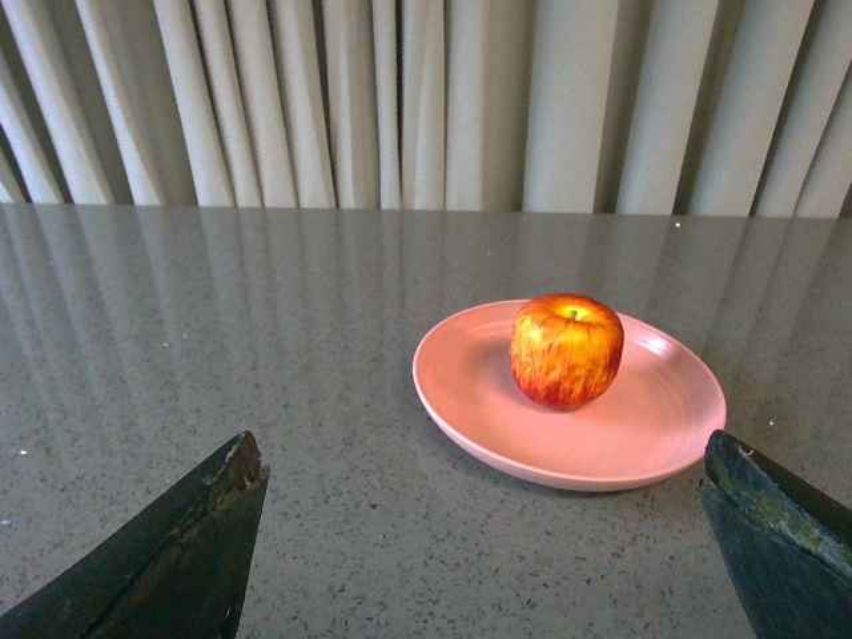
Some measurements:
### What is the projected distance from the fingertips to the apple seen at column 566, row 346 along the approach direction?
7.2 inches

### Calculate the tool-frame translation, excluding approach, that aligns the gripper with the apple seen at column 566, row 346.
2.9 inches right / 3.7 inches down

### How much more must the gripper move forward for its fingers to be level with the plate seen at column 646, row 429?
6.9 inches

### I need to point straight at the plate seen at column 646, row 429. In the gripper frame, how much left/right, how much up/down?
5.0 inches right / 5.9 inches down

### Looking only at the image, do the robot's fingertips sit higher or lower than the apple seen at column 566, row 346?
lower

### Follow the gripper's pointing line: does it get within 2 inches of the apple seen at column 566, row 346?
no

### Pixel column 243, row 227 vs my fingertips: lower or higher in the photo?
higher

